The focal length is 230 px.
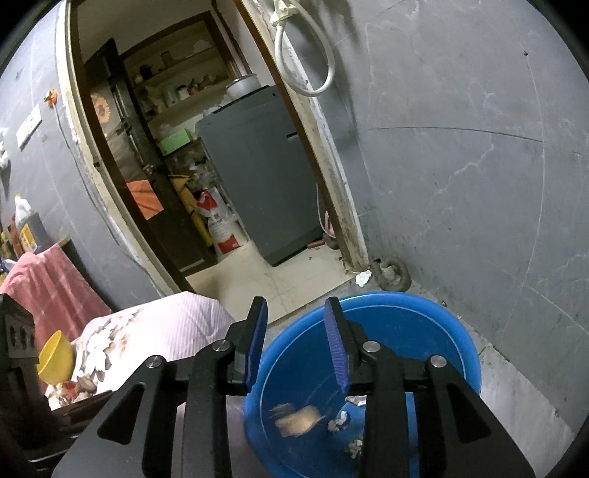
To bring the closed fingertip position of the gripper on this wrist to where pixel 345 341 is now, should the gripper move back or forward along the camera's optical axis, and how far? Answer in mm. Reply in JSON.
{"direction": "back", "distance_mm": 50}

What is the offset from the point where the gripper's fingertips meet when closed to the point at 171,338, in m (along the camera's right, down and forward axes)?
(-0.152, 0.080, 0.108)

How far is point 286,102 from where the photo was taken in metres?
0.69

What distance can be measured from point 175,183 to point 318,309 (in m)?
1.44

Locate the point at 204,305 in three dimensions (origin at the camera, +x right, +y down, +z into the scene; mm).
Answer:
(-135, 94, 324)

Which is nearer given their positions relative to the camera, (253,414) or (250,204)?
(253,414)

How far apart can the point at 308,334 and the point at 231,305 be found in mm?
907

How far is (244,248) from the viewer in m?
1.57

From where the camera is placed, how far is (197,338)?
0.849ft

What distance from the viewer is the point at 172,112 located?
144.9 centimetres

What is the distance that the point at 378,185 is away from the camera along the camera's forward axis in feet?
2.33

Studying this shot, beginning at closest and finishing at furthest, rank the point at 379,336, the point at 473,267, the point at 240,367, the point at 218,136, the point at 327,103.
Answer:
the point at 240,367
the point at 379,336
the point at 473,267
the point at 327,103
the point at 218,136

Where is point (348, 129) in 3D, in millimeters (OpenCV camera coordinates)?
(186, -379, 659)

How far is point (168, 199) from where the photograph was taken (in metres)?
1.31

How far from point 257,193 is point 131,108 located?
3.634 ft

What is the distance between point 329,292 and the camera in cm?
92.8

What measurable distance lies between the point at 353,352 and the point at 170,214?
1543 millimetres

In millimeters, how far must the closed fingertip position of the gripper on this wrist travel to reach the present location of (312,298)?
841

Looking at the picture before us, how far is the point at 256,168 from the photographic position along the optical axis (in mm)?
988

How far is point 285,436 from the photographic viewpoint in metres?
0.21

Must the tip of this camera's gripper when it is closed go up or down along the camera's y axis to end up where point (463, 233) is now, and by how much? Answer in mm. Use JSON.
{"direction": "up", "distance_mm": 64}

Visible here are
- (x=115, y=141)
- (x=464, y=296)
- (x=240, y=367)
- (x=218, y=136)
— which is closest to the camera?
(x=240, y=367)

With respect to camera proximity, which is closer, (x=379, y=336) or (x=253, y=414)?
(x=253, y=414)

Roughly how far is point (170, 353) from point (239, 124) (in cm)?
95.2

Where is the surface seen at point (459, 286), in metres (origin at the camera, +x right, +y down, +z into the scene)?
(0.485, 0.120, 0.518)

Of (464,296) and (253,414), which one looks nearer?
(253,414)
